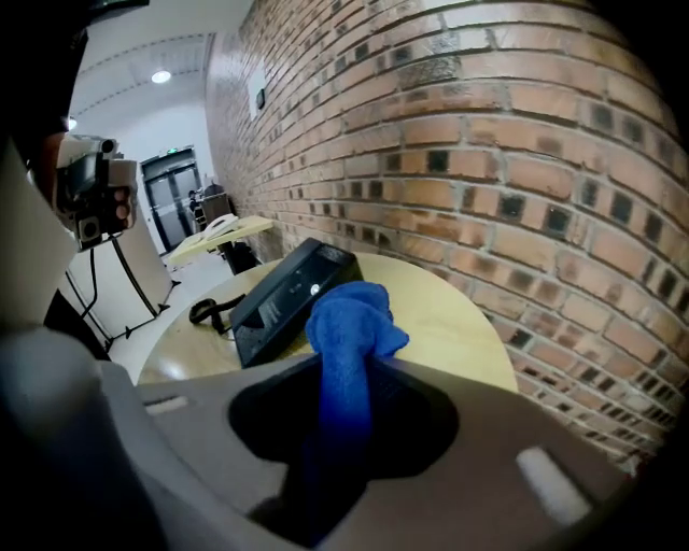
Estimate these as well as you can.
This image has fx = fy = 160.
Looking at this photo, what's the depth of the spot at (476, 228)? Measure in inches. 9.7 in or so.
distance from the cloth at (350, 318) to the phone at (289, 294)? Measure in inches. Best guess: 4.9 in.
the depth at the cloth at (350, 318)? Measure in inches. I'd say 4.1 in.
